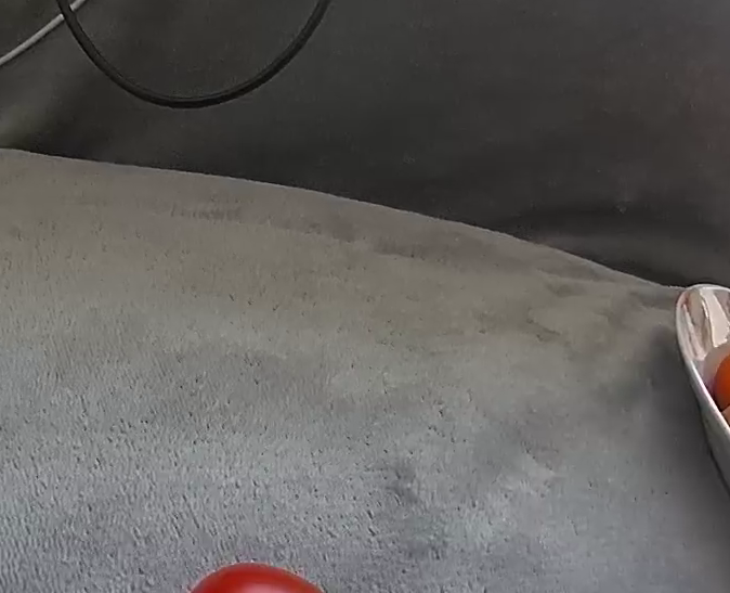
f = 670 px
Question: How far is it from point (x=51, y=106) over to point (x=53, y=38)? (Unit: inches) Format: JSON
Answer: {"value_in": 1.2}

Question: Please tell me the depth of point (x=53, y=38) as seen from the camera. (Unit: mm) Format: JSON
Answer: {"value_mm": 233}

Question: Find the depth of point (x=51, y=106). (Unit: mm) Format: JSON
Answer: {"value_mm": 248}

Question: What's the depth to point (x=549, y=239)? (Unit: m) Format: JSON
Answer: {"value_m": 0.344}

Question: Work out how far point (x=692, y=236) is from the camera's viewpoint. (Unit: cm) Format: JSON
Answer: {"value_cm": 36.2}

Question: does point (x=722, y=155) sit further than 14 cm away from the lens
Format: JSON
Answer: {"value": true}

